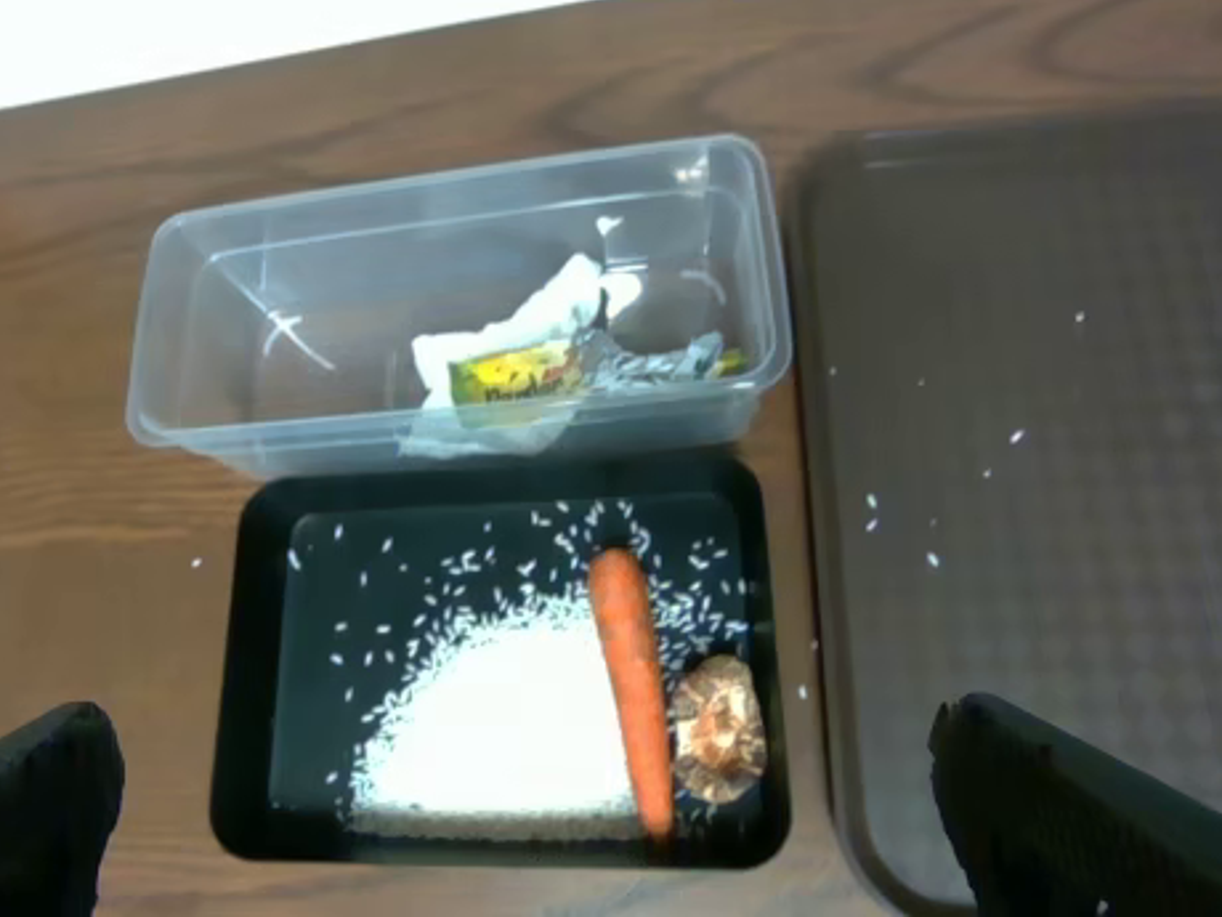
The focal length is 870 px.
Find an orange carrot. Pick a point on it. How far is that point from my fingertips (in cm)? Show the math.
Where the fingertips would meet: at (518, 744), depth ≈ 9.5 cm
Orange carrot: at (617, 575), depth ≈ 41.9 cm
Ahead = object depth - fingertip depth = 41.9 - 9.5 = 32.4 cm
Right of the fingertips ≈ 4.5 cm
Down from the fingertips ≈ 3.2 cm
Straight-line distance = √(ahead² + right² + down²) = √(32.4² + 4.5² + 3.2²) = 32.9 cm
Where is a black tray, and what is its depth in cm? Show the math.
Position in the image: (293, 729)
Edge pixels: (227, 660), (774, 660)
Size in pixels = 774 - 227 = 547 px
Real size ≈ 27.3 cm
Depth = focal length · real size / size in pixels = 870 · 27.3 / 547 = 43.4 cm
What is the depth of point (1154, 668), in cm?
38.5
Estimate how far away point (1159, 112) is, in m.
0.47
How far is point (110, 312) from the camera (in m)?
0.57
